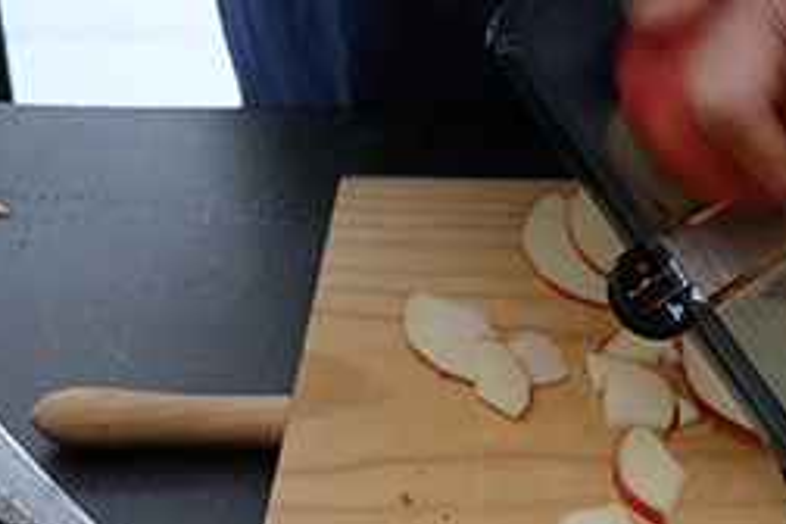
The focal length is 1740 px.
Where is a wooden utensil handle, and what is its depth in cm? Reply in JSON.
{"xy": [160, 419], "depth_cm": 55.9}
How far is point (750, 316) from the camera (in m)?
0.53
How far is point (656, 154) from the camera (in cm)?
50.6
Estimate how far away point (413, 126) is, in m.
0.68
